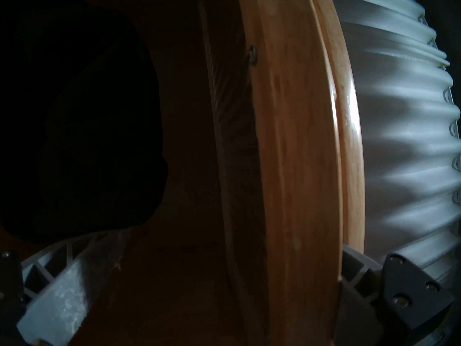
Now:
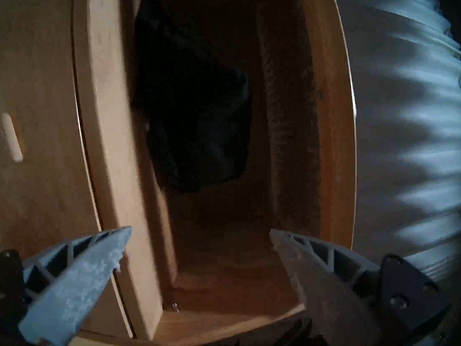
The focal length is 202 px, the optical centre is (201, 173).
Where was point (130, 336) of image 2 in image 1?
out of view
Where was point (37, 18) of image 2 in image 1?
out of view
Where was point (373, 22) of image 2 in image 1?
[350, 40]
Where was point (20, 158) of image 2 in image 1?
out of view
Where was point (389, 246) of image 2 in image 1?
hidden
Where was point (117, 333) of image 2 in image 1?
out of view
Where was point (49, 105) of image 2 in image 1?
out of view
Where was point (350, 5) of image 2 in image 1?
hidden
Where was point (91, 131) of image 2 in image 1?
out of view
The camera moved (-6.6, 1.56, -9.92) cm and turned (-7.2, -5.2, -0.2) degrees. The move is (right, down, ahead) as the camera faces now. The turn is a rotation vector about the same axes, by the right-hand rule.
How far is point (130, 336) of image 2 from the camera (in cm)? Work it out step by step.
In image 1: out of view, so can't triangulate
Estimated depth: about 15.3 cm
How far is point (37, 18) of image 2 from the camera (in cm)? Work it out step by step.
In image 1: out of view, so can't triangulate
Estimated depth: about 11.1 cm
